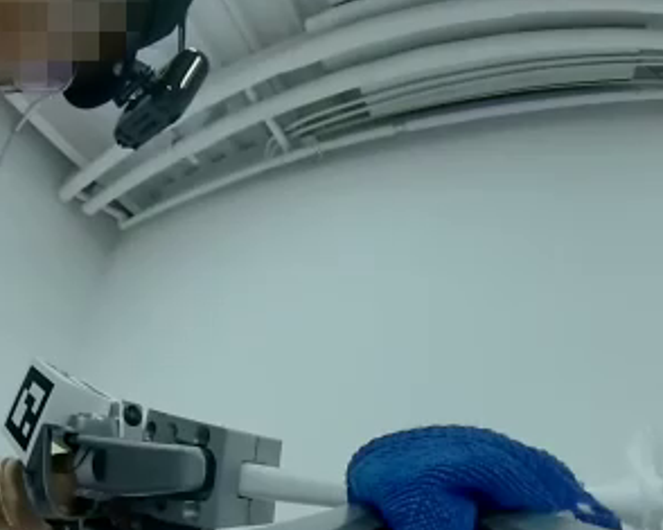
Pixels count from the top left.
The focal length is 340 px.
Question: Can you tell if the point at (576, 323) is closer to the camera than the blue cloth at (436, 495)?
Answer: No

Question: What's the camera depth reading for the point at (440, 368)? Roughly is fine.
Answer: ~91 cm

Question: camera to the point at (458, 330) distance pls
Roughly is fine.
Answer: ~95 cm

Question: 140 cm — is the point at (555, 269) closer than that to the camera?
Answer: Yes

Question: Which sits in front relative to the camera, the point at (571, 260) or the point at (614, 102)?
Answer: The point at (571, 260)

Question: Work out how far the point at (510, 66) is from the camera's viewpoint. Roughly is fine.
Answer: ~128 cm

